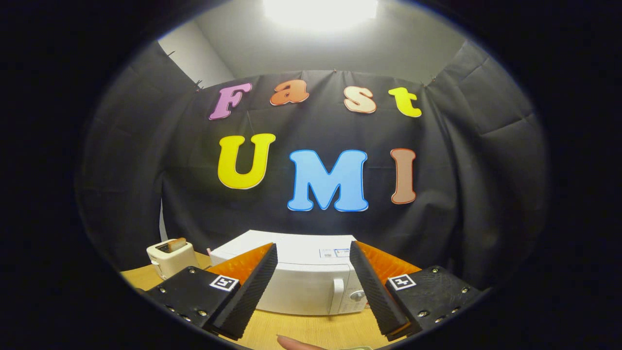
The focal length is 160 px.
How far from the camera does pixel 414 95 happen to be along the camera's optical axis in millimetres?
767

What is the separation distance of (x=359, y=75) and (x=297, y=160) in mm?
813

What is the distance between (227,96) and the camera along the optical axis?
2.528 feet

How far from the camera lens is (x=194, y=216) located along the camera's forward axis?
0.644m

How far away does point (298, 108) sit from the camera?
0.740 meters

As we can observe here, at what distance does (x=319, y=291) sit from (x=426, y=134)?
3.134ft

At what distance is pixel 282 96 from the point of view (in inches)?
30.12

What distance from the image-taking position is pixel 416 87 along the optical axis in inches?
31.24

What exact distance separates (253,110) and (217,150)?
319 millimetres

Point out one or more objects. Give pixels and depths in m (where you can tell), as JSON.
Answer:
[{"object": "round dial", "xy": [358, 295], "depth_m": 0.264}, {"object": "bright ceiling light", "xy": [321, 12]}, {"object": "white upright handle", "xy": [338, 291], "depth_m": 0.257}, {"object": "wooden table", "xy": [311, 328]}, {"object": "small white toaster", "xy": [171, 257]}, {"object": "white microwave", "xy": [301, 277], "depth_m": 0.288}]

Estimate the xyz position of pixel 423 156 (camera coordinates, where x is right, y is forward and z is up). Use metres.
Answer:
(0.566, 0.680, 0.149)

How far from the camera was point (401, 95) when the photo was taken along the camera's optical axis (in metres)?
0.765

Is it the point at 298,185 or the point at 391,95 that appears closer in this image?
the point at 298,185

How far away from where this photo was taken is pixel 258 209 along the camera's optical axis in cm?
65.6

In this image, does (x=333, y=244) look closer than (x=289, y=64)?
Yes

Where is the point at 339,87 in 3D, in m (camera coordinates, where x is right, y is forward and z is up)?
(0.143, 0.776, 0.635)

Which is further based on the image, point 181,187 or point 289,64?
point 289,64

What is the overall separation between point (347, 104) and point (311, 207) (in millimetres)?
623
